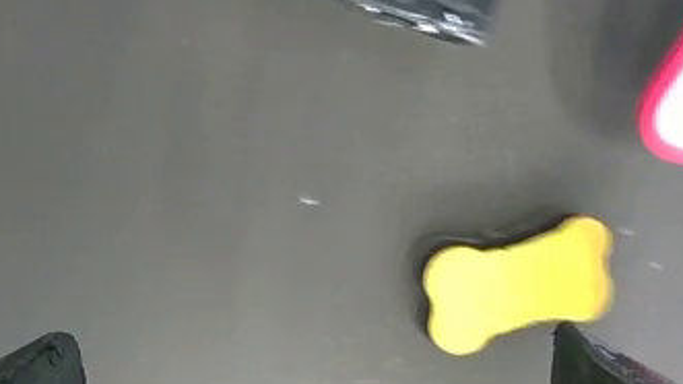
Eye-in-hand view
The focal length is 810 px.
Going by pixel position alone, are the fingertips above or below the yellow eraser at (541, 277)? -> below
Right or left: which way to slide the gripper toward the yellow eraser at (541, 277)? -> right
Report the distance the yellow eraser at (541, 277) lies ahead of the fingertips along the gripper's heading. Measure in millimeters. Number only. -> 99
